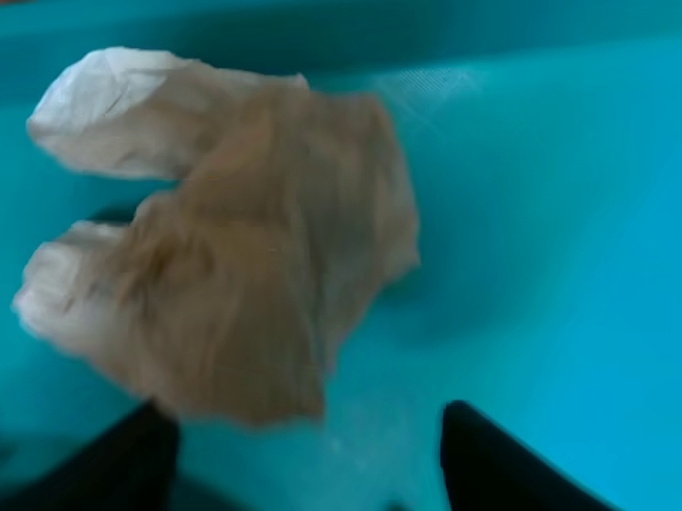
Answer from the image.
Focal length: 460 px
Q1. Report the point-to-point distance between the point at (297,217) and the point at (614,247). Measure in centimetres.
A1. 7.9

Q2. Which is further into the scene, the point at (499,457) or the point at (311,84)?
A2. point at (311,84)

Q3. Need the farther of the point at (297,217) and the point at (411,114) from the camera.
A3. point at (411,114)

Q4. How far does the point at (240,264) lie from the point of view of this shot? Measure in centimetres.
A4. 7.4

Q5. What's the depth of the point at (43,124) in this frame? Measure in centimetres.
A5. 8.2

